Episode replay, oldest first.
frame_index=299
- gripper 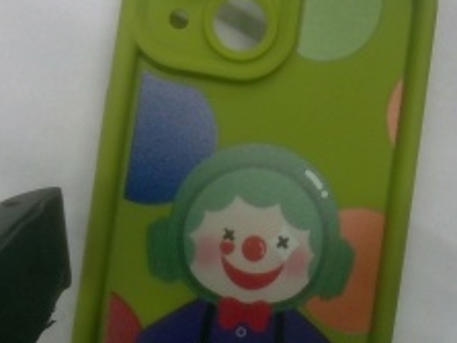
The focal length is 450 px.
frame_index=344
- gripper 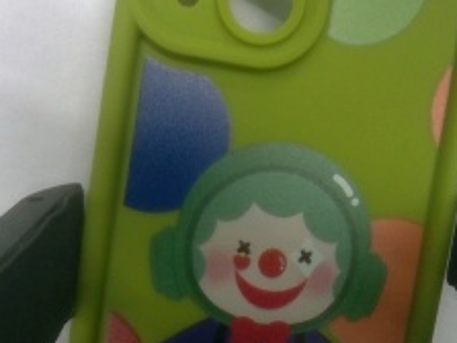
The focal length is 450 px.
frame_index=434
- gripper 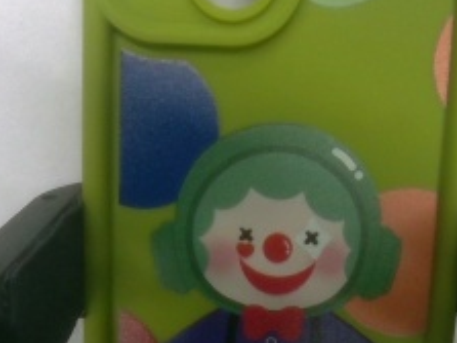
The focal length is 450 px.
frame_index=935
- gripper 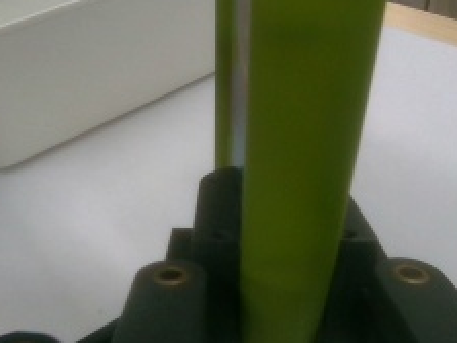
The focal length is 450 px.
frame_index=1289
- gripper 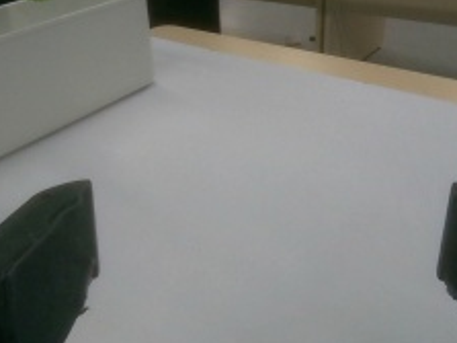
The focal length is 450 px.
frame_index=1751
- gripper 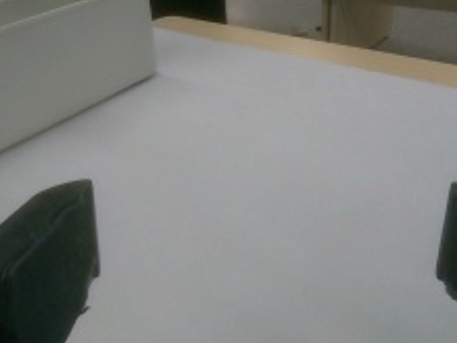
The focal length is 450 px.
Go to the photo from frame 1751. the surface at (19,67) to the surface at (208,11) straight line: 1220 millimeters.
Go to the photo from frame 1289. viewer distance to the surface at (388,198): 291 millimeters.
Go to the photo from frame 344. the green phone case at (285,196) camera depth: 92 millimeters.
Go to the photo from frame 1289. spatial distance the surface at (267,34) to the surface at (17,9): 2103 millimeters.
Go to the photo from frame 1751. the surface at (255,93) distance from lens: 414 millimeters.
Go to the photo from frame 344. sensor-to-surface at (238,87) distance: 90 millimeters.
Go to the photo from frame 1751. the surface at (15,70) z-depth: 349 millimeters.
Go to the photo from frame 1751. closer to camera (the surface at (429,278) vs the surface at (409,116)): The surface at (429,278).
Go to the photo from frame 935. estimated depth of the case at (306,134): 59 millimeters.
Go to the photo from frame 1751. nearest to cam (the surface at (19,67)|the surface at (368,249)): The surface at (368,249).
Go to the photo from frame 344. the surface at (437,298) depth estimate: 95 millimeters.
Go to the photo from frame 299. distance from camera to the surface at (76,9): 114 millimeters.
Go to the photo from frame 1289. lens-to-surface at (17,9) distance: 430 millimeters.
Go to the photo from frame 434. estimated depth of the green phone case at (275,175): 77 millimeters.
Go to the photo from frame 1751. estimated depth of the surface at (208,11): 1481 millimeters.
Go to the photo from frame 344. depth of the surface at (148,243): 91 millimeters.
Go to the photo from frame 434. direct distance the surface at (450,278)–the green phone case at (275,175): 37 millimeters.
